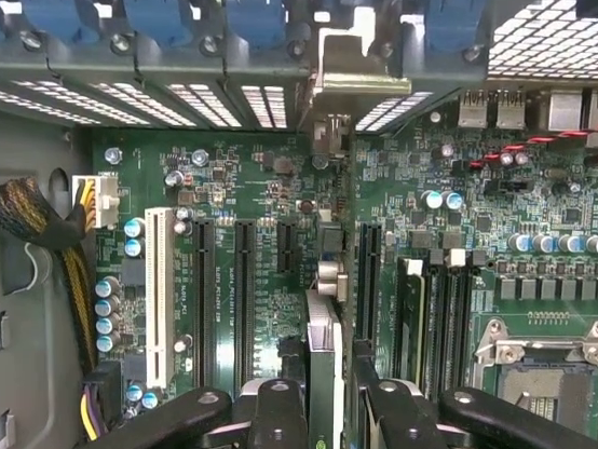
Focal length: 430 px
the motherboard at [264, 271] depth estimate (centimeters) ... 21
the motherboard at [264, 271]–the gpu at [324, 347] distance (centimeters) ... 8
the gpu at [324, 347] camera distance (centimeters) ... 13
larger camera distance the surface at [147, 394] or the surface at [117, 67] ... surface at [147, 394]
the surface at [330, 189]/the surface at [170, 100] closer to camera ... surface at [170, 100]
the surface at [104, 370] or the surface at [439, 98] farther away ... surface at [104, 370]
